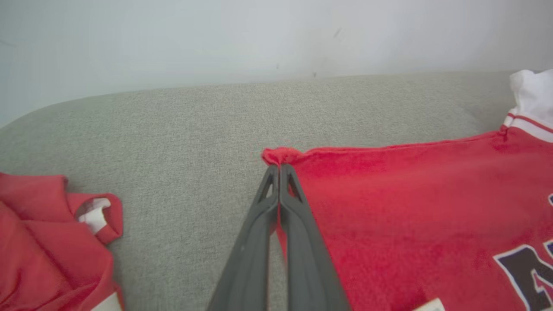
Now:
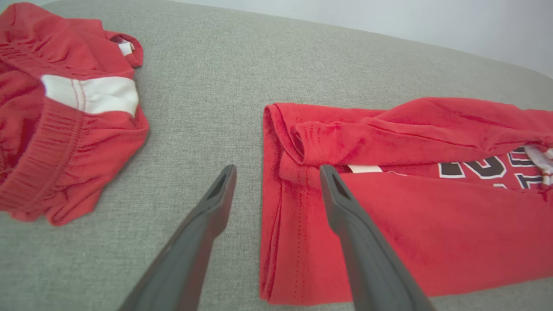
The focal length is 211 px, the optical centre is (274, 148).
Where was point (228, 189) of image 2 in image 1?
moved
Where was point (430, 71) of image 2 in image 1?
[462, 126]
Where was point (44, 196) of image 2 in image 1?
out of view
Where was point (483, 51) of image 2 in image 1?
[487, 54]
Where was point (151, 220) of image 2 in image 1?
out of view
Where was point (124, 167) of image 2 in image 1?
out of view
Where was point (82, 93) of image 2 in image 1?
out of view
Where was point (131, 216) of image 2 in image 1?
out of view
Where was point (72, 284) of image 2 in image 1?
out of view
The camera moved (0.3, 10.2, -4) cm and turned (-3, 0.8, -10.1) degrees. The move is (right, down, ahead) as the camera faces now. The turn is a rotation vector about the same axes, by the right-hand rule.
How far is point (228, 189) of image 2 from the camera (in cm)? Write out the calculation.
Same point in image 1: it moved, so can't triangulate
Depth ≈ 8.9 cm
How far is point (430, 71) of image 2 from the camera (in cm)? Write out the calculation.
Same point in image 1: (462, 126)
Lens distortion: too large to triangulate
Depth ≈ 26.7 cm
